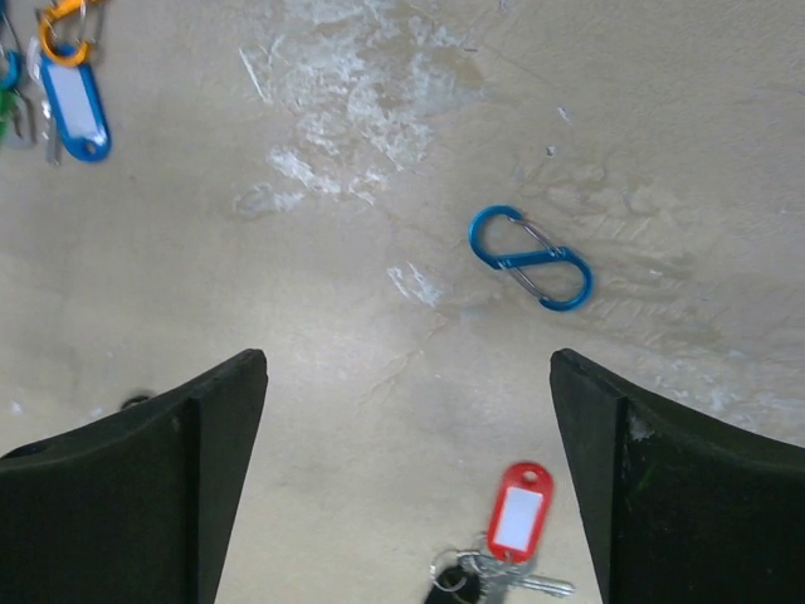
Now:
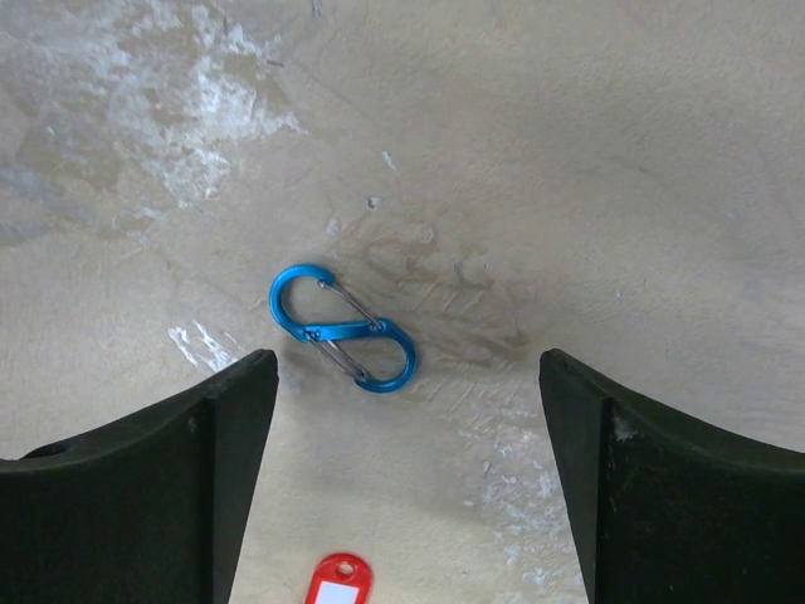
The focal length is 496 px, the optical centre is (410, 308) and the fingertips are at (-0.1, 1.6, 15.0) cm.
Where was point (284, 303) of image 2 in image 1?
[480, 239]
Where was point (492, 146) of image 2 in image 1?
[653, 91]
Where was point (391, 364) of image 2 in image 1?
[569, 287]
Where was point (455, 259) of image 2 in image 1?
[624, 192]
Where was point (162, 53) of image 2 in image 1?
[387, 56]
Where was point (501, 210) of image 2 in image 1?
[663, 145]
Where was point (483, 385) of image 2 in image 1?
[653, 304]
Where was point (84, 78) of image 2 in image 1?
[333, 83]
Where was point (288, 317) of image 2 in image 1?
[483, 251]
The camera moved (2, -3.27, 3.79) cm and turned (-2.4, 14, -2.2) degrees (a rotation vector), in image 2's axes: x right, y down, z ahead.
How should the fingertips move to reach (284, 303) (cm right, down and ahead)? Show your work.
Match in image 1: (480, 239)
Lens distortion: small
Corrected for the turn = (480, 239) rotated by (2.4, -14, 2.2) degrees = (361, 218)
Disparity in y = 218 - 303 = -85 px
Pixels from centre = 218 - 308 = -90 px
Depth = (focal length × move down - pixels from centre × move ahead) / disparity = (496 × (-3.27) - (-90) × 3.79) / (-85) = (-1621.92 - (-341.1)) / (-85) = -1280.82 / (-85) = 15.1 cm
Right of the camera = (x - centre x) × depth / focal length = (284 - 410) × 15.1 / 496 = -3.8 cm
Down from the camera = (y - centre y) × depth / focal length = (303 - 308) × 15.1 / 496 = -0.2 cm
From the fingertips = (right, down, depth) - fingertips = (-3.8, -0.2, 15.1) - (-0.1, 1.6, 15.0) = (-3.7, -1.8, 0.1) cm
Would closing now pinch that exact spot? maybe
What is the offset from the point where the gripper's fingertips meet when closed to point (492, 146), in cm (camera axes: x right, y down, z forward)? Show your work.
Match in image 1: (653, 91)
Lens distortion: small
Corrected for the turn = (653, 91) rotated by (2.4, -14, 2.2) degrees = (527, 92)
Disparity in y = 92 - 146 = -54 px
Pixels from centre = 92 - 308 = -216 px
Depth = (focal length × move down - pixels from centre × move ahead) / disparity = (496 × (-3.27) - (-216) × 3.79) / (-54) = (-1621.92 - (-818.64)) / (-54) = -803.28 / (-54) = 14.9 cm
Right of the camera = (x - centre x) × depth / focal length = (492 - 410) × 14.9 / 496 = 2.5 cm
Down from the camera = (y - centre y) × depth / focal length = (146 - 308) × 14.9 / 496 = -4.9 cm
From the fingertips = (right, down, depth) - fingertips = (2.5, -4.9, 14.9) - (-0.1, 1.6, 15.0) = (2.6, -6.5, -0.1) cm
Would closing now pinch that exact spot? no
